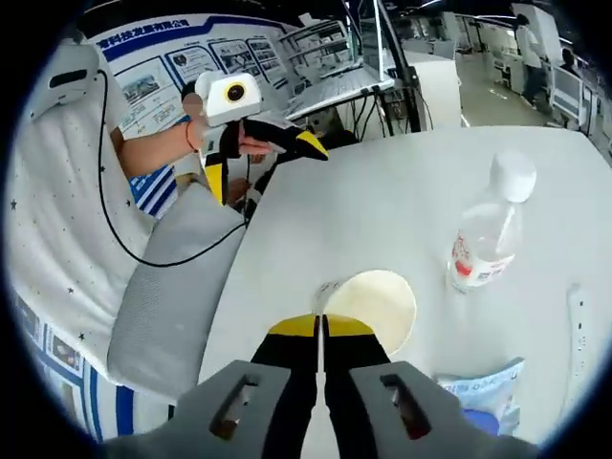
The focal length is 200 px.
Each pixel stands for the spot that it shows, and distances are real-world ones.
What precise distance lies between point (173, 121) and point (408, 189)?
1667mm

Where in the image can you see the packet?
(481, 390)

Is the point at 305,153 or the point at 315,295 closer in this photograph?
the point at 305,153

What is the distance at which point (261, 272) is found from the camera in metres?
0.33

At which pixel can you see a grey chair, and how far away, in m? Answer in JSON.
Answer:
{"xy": [172, 287], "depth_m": 0.284}

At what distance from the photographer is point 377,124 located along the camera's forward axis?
5.694 ft

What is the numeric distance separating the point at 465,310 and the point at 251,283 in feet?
1.05

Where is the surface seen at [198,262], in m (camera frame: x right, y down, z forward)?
(-0.228, 0.076, 0.336)

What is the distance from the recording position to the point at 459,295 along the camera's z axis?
0.18 meters

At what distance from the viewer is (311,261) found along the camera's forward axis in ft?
1.00

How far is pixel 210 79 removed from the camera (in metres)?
0.18

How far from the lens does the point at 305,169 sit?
496 millimetres

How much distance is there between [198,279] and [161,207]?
3.882 feet

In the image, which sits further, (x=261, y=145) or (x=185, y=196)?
(x=185, y=196)

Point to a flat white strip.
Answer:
(575, 335)

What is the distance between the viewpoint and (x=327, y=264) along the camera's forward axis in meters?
0.29

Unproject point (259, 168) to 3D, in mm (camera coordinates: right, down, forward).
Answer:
(-271, -258, 912)

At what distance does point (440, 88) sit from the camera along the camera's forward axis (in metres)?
1.18

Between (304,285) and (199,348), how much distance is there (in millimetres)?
249

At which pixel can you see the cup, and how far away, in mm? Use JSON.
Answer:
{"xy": [378, 304], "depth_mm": 122}

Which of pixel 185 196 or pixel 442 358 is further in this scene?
pixel 185 196
